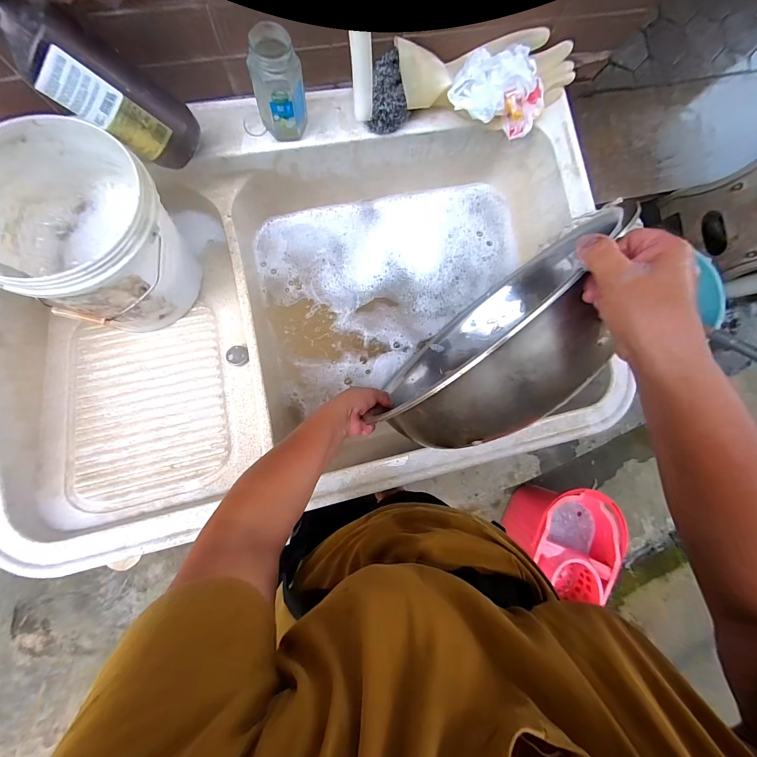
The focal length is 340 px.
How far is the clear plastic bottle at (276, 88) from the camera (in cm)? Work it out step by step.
Edges: (264, 20), (292, 141)
Actual span ≈ 15.9 cm
Span in the image = √((292 − 264)² + (141 − 20)²) = 124 px
Distance = focal length × actual span / span in the image = 340 × 15.9 / 124 = 43.6 cm
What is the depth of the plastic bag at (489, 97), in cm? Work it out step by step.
Edges: (447, 92), (543, 92)
Actual span ≈ 14.2 cm
Span in the image = 543 − 447 = 96 px
Distance = focal length × actual span / span in the image = 340 × 14.2 / 96 = 50.3 cm
